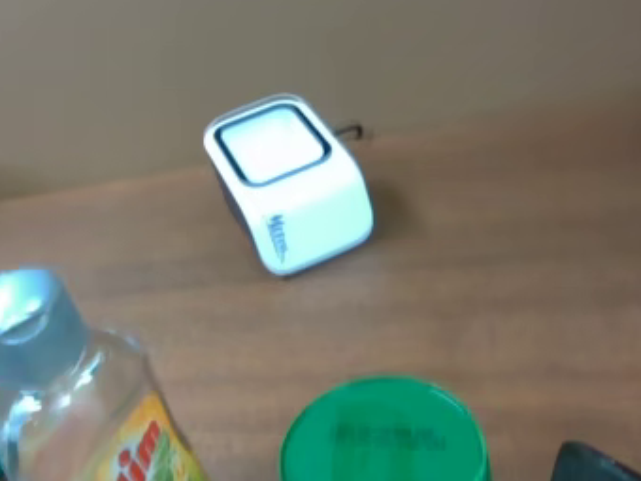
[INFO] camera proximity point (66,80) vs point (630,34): point (630,34)
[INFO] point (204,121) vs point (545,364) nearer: point (545,364)
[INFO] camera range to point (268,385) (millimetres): 355
